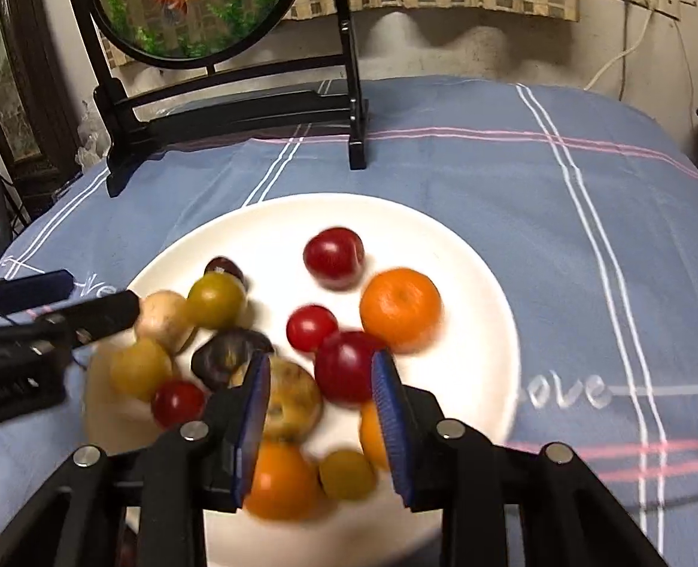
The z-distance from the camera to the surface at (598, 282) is 21.5 cm.
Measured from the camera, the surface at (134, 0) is 28.9 cm away.
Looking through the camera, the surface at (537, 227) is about 25.9 cm away.
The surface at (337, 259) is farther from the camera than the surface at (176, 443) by 16.1 cm.
